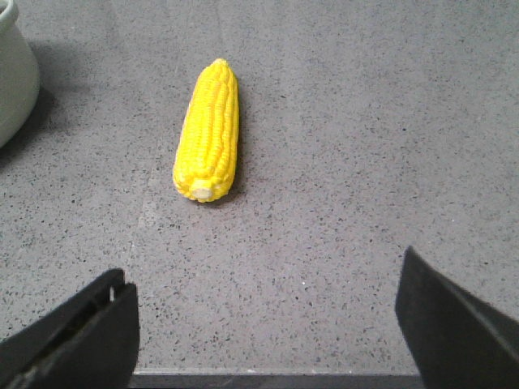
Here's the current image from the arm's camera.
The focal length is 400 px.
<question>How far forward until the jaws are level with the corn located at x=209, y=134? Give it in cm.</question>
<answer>Approx. 22.6 cm.</answer>
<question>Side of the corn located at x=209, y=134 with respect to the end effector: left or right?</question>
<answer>Left.</answer>
